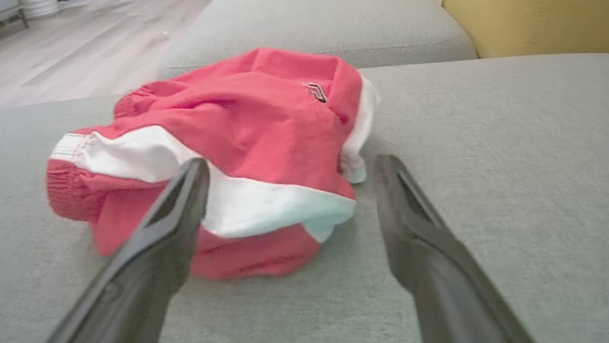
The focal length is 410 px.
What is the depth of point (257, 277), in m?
0.216
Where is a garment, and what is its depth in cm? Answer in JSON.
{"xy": [268, 113], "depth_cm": 22.3}
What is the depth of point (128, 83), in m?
1.654
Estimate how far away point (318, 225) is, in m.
0.213
